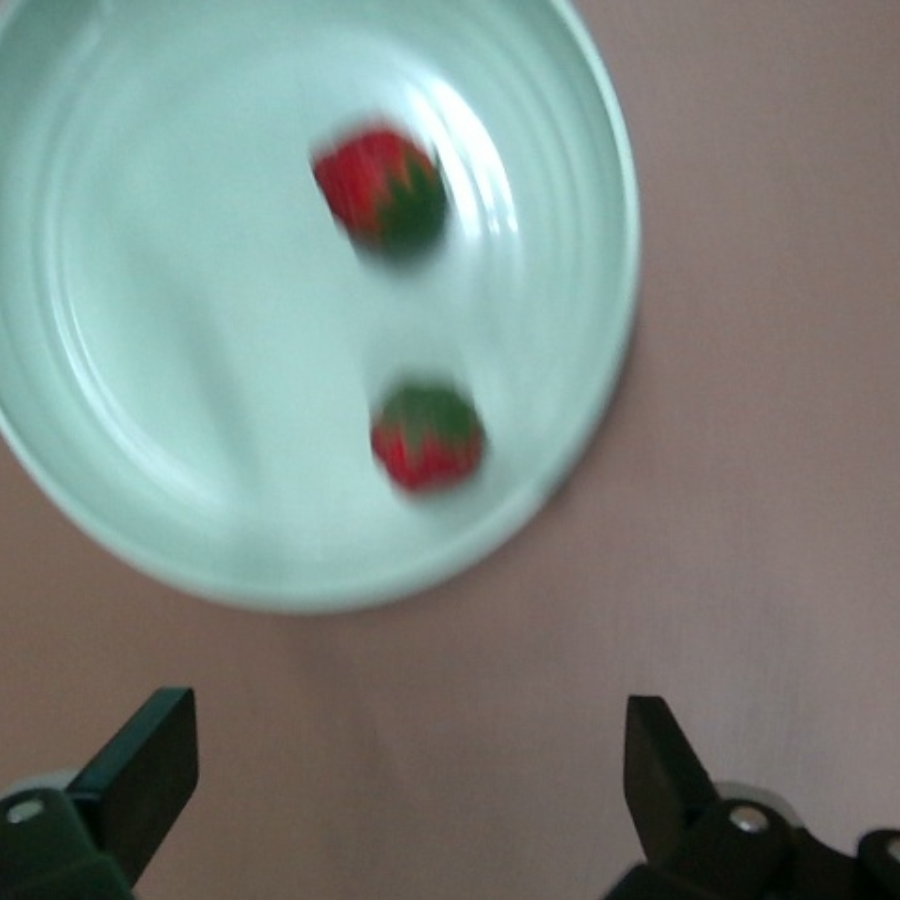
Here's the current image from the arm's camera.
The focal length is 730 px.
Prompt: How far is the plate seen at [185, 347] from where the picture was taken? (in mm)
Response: 226 mm

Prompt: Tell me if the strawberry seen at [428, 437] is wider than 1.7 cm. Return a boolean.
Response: true

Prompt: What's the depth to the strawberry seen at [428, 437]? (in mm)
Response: 199 mm

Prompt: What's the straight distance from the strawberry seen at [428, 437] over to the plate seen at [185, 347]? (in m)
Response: 0.086 m

